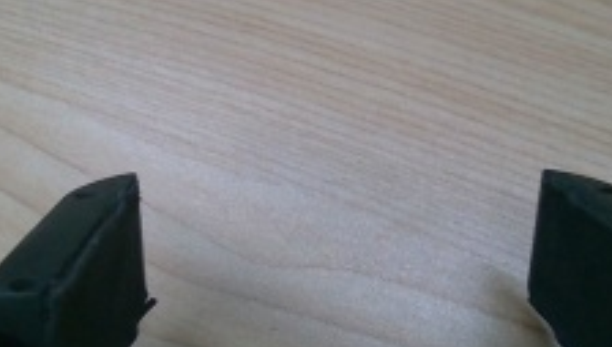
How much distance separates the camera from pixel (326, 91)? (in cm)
It's about 14.1 cm away.

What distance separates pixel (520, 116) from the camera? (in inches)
Pixel (520, 116) sits about 5.3 in away.

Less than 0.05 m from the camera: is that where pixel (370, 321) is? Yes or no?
No

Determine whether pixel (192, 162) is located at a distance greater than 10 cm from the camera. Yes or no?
Yes

